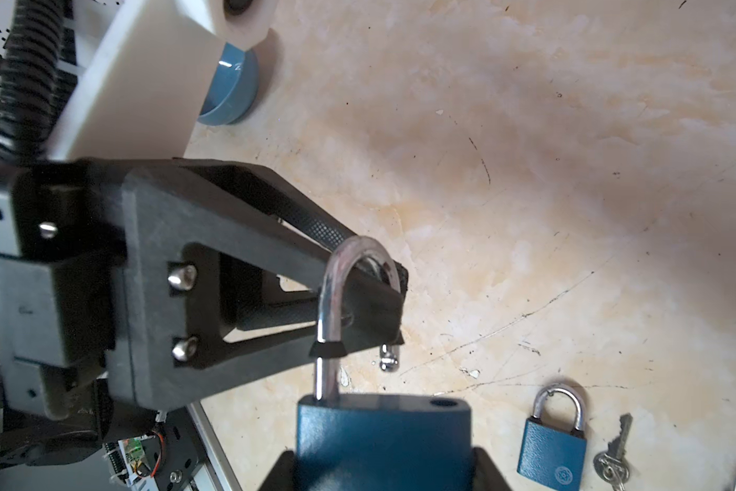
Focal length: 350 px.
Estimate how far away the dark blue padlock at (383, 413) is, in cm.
8.5
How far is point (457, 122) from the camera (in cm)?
32.1
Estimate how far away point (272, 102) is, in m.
0.439
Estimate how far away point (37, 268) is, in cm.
8.3
